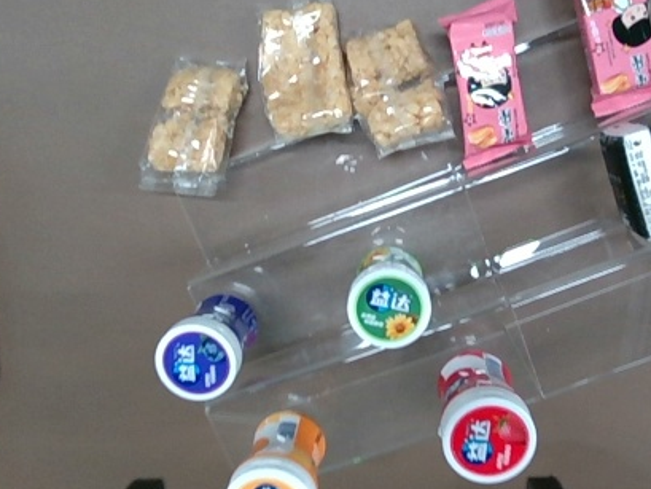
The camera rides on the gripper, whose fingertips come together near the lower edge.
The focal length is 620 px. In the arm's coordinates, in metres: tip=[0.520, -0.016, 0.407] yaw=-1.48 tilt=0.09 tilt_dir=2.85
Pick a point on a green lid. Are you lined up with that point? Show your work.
Green lid: pixel (389, 298)
Going straight down, the gripper lands at: (389, 274)
Error right in the picture ≈ -0.001 m
Error up in the picture ≈ -0.016 m
Picture right, in the arm's axes = (cos(yaw), sin(yaw)) = (cos(-1.48), sin(-1.48)) = (0.091, -0.996)
Picture up, in the arm's axes = (-sin(yaw), cos(yaw)) = (0.996, 0.091)
Move = error right · picture right + error up · picture up = -0.001 · (0.091, -0.996) + (-0.016) · (0.996, 0.091) = (-0.016, 0.000) m
Target = tip + move = (0.520, -0.016) + (-0.016, 0.000) = (0.504, -0.016) m
Length of the move = √((-0.016)² + 0.000²) = 0.016 m
Lined up (within 0.02 m)? 0.016 < 0.02, so yes
